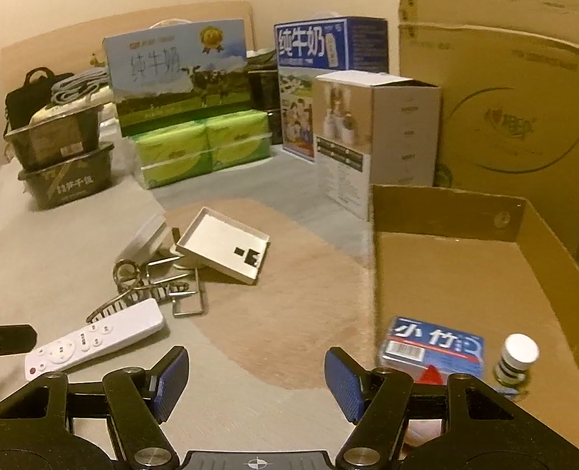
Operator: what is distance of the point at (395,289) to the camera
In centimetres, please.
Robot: 34.0 centimetres
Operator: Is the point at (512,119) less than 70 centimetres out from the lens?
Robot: yes
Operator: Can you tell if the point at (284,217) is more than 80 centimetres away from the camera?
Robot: no
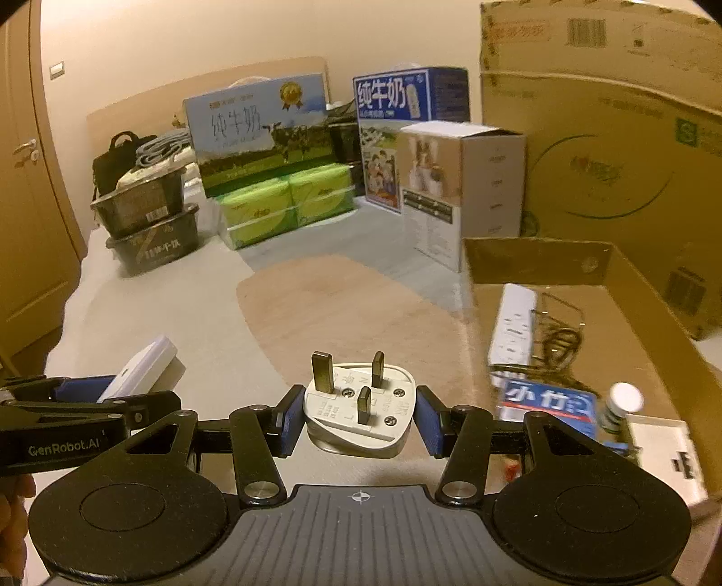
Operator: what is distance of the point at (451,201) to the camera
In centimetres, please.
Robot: 38.9 centimetres
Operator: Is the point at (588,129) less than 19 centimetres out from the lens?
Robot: no
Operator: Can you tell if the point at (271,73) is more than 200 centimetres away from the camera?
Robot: no
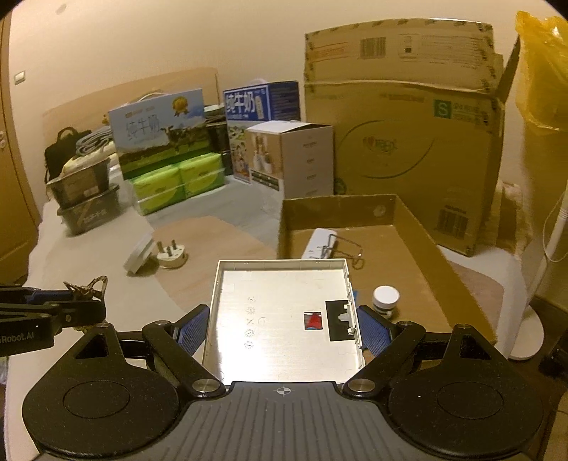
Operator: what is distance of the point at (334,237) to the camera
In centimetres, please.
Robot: 42.7 centimetres
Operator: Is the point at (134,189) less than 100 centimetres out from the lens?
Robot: yes
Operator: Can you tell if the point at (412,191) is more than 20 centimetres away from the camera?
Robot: yes
